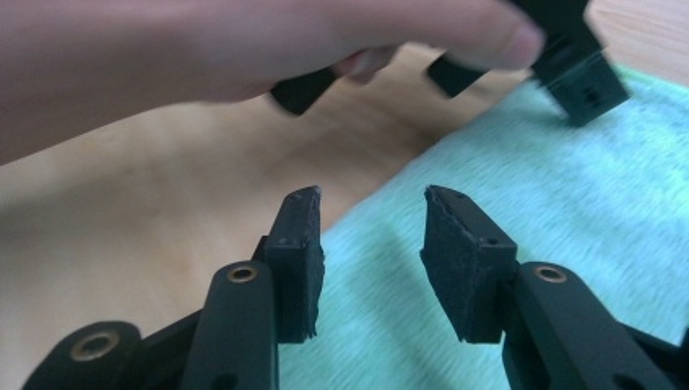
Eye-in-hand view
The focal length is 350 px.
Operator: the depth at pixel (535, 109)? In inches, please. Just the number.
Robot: 7.1
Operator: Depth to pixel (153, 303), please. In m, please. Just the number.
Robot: 0.149
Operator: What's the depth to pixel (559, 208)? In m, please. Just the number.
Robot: 0.148
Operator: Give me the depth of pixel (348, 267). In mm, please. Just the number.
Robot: 145
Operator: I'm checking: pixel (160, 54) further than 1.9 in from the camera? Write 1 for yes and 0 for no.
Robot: 1
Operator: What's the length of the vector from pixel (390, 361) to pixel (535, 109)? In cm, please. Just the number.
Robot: 14.4
